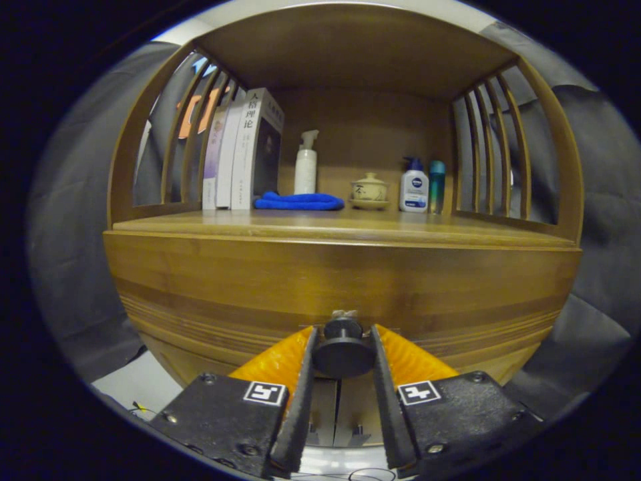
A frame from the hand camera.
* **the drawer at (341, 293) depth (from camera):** 14.6cm.
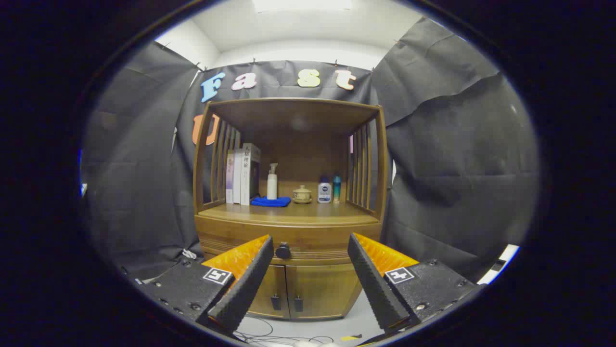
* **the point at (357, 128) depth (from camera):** 61.1cm.
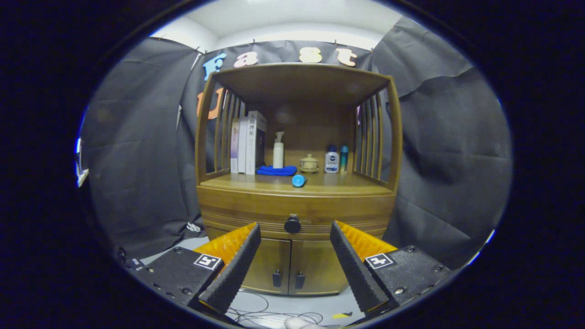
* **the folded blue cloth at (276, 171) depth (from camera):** 56.2cm.
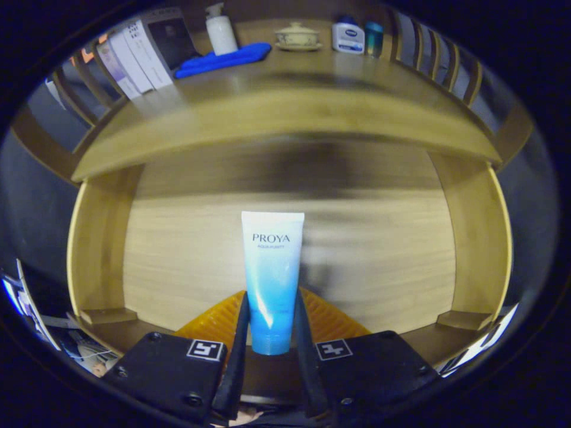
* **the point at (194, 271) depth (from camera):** 18.7cm.
